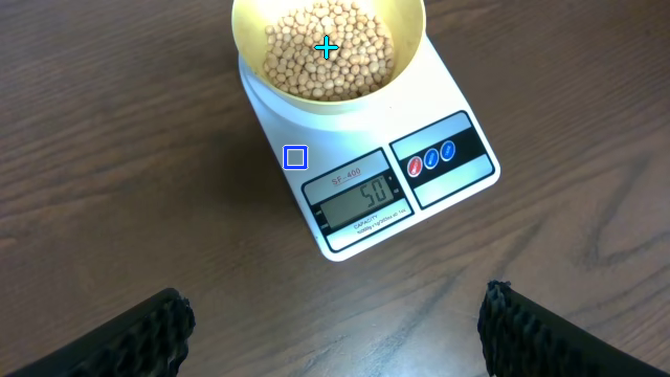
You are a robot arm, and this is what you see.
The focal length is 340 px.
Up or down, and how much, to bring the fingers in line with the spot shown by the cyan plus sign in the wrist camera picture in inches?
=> I'd say 2.2 inches up.
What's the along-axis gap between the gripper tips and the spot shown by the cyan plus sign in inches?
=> Something like 7.4 inches.
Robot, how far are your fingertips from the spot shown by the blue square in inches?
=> Approximately 6.6 inches.
